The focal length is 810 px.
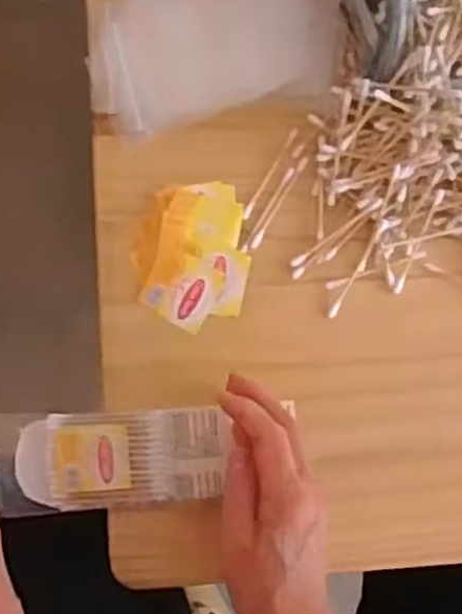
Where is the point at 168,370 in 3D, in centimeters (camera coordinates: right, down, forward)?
(-4.0, 4.1, 51.3)

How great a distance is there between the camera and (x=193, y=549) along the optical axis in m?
0.477

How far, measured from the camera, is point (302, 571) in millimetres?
416

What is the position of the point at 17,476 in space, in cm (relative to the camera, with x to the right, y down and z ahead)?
(-12.9, 10.3, 49.0)

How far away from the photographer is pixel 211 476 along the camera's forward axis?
49.6cm

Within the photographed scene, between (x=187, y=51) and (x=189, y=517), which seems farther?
(x=187, y=51)

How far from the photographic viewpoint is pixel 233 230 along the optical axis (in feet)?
1.731

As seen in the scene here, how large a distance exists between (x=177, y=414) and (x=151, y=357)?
0.040 meters

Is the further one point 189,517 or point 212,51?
point 212,51

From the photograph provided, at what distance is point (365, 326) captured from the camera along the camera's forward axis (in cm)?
52.3

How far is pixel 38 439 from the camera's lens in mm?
495

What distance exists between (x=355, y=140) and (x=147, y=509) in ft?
0.885

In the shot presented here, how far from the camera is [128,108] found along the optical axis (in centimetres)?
53.4

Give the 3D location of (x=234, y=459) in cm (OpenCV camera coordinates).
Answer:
(0.2, 8.8, 45.7)

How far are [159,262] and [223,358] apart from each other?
0.072 m

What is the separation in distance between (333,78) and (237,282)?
0.498ft

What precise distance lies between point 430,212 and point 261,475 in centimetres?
20.7

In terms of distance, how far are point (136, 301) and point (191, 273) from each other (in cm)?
3.9

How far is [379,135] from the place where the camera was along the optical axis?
1.732 ft

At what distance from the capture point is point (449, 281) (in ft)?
1.731
